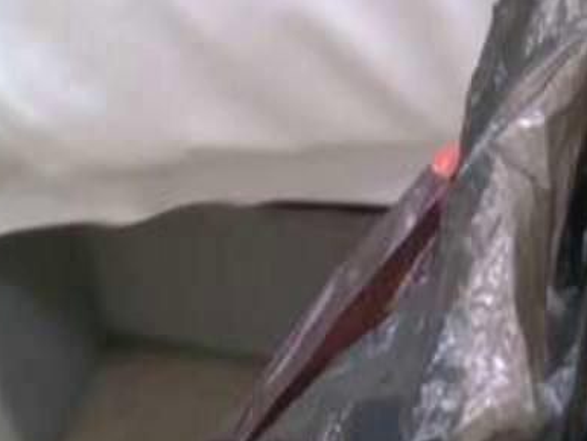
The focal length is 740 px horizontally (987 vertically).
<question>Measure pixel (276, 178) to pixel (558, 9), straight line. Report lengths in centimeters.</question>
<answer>27.6 centimetres</answer>
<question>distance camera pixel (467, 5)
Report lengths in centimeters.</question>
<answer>32.9 centimetres</answer>
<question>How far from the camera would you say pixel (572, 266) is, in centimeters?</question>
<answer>11.8 centimetres</answer>
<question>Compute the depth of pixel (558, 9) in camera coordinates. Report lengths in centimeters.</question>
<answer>13.1 centimetres</answer>
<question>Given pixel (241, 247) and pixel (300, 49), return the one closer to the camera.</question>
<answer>pixel (300, 49)</answer>
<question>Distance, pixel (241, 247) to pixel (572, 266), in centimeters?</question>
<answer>50.5 centimetres</answer>
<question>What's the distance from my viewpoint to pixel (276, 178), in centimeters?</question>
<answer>40.0 centimetres</answer>
